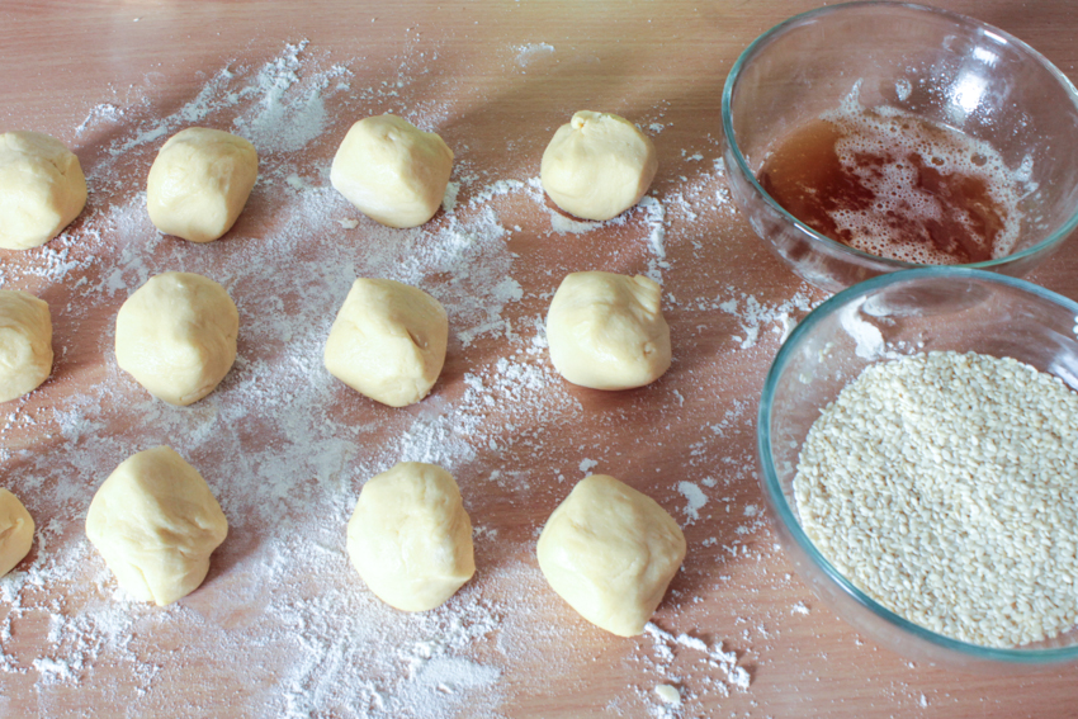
Weighing the smooth pale dough at [610, 553] against the honey in bowl for camera distance, the nearer is the smooth pale dough.
The longest visible dimension of the honey in bowl is 12.9 cm.
The z-distance from the camera to the dough ball at [156, 525] is 42.3 cm.
The physical width of the dough ball at [156, 525] comes out to 6.3 cm.
To grasp the smooth pale dough at [610, 553], the gripper must open about 6.6 cm.
